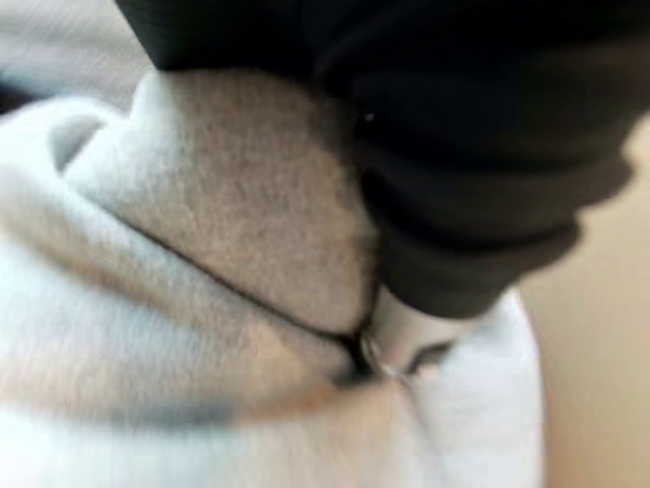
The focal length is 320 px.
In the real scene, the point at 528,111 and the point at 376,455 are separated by 0.087 m, point to point.
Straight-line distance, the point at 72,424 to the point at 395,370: 0.078 m.
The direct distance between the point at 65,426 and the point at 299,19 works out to 0.088 m.
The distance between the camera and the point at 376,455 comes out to 0.087 m.
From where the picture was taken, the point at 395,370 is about 0.095 m away.
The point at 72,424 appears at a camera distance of 0.065 m.
